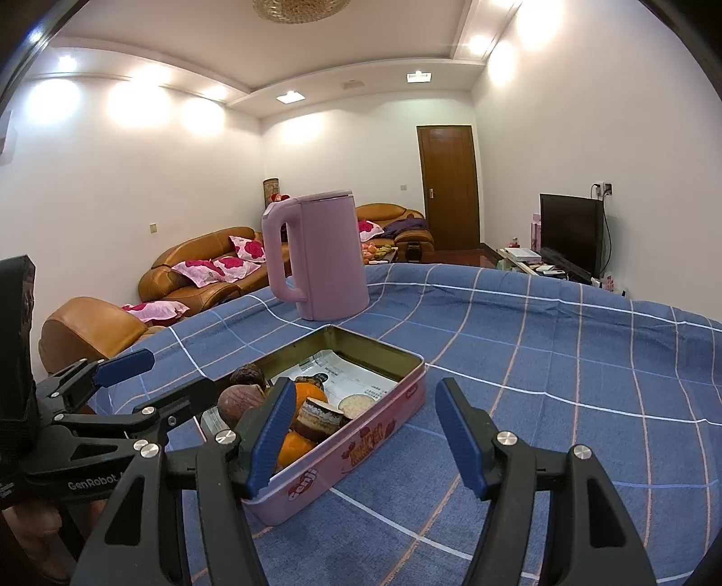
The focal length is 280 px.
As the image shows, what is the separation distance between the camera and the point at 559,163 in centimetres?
150.9

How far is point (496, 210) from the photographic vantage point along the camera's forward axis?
3329 millimetres

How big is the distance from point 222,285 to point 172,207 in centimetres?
137.7

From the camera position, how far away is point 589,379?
0.237 m

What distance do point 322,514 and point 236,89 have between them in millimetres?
4336

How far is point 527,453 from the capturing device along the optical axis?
0.220 feet

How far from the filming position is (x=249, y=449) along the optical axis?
0.074 metres

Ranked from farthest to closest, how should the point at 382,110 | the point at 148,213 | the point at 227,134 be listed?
1. the point at 382,110
2. the point at 227,134
3. the point at 148,213

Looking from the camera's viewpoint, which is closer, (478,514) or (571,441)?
(478,514)

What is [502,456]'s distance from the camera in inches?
2.78

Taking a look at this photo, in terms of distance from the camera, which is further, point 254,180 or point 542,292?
point 254,180

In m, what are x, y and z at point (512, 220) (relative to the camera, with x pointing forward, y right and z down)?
(2.809, 1.743, -1.054)

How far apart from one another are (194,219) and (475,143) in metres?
4.171

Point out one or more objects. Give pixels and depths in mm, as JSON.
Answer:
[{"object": "tall pink kettle", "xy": [316, 257], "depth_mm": 441}, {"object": "pink rectangular tin", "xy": [383, 422], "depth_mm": 215}]

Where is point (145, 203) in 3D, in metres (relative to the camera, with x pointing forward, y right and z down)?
(1.973, -2.197, -1.065)

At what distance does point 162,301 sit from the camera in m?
1.316

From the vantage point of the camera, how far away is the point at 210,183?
9.507ft

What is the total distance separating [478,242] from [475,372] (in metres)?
4.404
